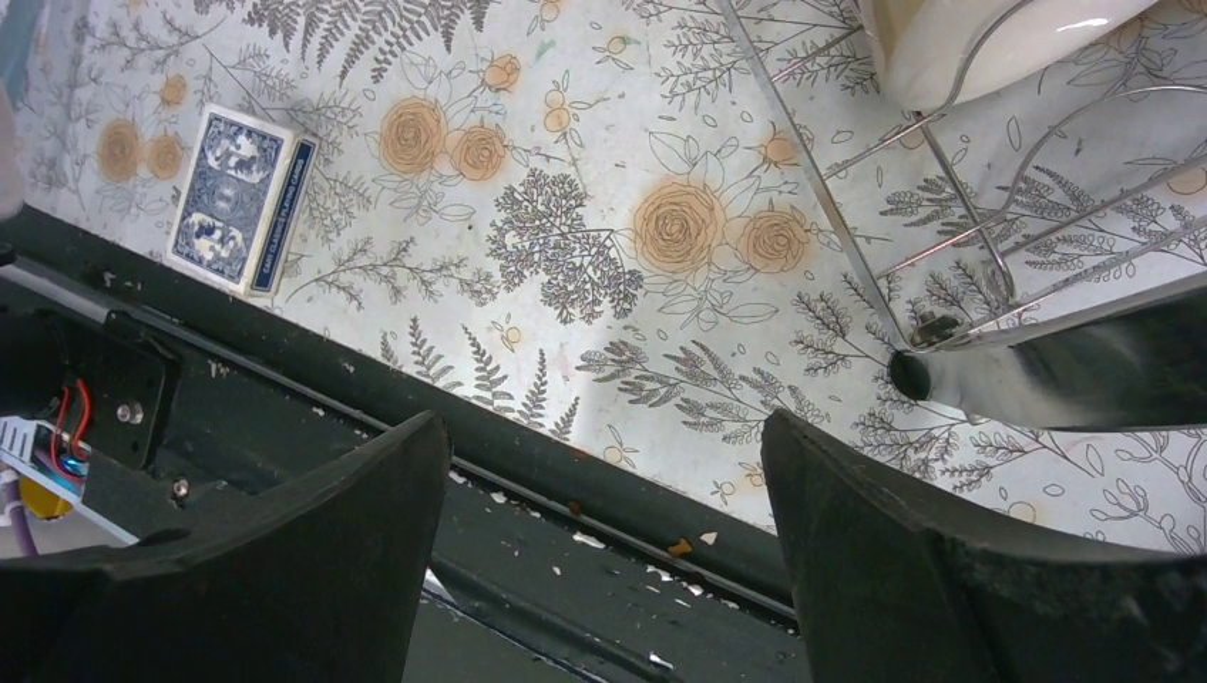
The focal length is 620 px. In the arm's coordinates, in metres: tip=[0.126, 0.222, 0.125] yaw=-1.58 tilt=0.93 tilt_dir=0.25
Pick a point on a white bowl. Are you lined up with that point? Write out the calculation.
White bowl: pixel (924, 32)
Where the gripper would land if lowered straight down: (703, 395)
Error right in the image ≈ 0.074 m
Error up in the image ≈ 0.095 m
Image right, in the arm's axes = (cos(yaw), sin(yaw)) = (cos(-1.58), sin(-1.58)) = (-0.009, -1.000)
Image up, in the arm's axes = (-sin(yaw), cos(yaw)) = (1.000, -0.009)
Move = error right × image right + error up × image up = 0.074 × (-0.009, -1.000) + 0.095 × (1.000, -0.009) = (0.094, -0.075) m
New position = tip + move = (0.126, 0.222) + (0.094, -0.075) = (0.220, 0.147) m
Length of the move = √(0.094² + (-0.075)²) = 0.120 m
Lined up (within 0.02 m)? 0.120 ≥ 0.02, so no
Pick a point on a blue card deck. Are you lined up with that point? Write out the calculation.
Blue card deck: pixel (254, 157)
Where the gripper would land if lowered straight down: (703, 395)
Error right in the image ≈ -0.230 m
Error up in the image ≈ 0.122 m
Image right, in the arm's axes = (cos(yaw), sin(yaw)) = (cos(-1.58), sin(-1.58)) = (-0.009, -1.000)
Image up, in the arm's axes = (-sin(yaw), cos(yaw)) = (1.000, -0.009)
Move = error right × image right + error up × image up = -0.230 × (-0.009, -1.000) + 0.122 × (1.000, -0.009) = (0.124, 0.229) m
New position = tip + move = (0.126, 0.222) + (0.124, 0.229) = (0.250, 0.451) m
Length of the move = √(0.124² + 0.229²) = 0.260 m
Lined up (within 0.02 m)? 0.260 ≥ 0.02, so no
